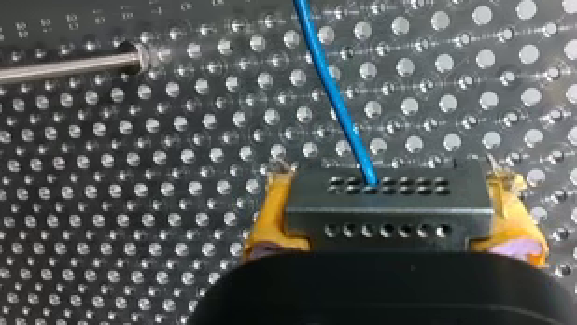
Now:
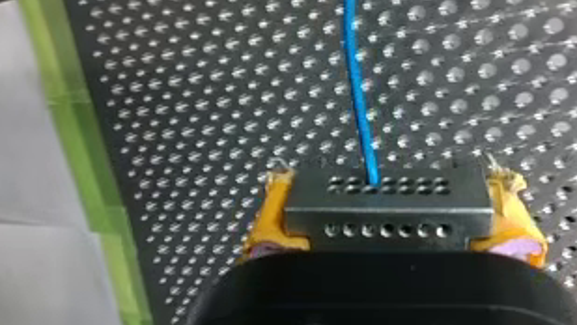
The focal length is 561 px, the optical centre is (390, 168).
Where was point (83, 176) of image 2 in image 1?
out of view
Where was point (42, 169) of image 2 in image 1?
out of view
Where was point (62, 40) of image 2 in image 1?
out of view
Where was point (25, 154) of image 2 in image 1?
out of view
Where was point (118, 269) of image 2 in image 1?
out of view
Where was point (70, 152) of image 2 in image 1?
out of view
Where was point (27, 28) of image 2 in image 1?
out of view
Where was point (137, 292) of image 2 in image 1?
out of view
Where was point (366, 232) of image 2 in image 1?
moved
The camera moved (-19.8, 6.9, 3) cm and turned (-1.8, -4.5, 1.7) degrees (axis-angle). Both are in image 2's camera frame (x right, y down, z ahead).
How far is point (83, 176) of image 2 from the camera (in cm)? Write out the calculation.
In image 1: out of view, so can't triangulate
Depth: about 49.6 cm
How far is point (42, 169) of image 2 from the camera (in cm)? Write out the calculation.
In image 1: out of view, so can't triangulate
Depth: about 51.4 cm
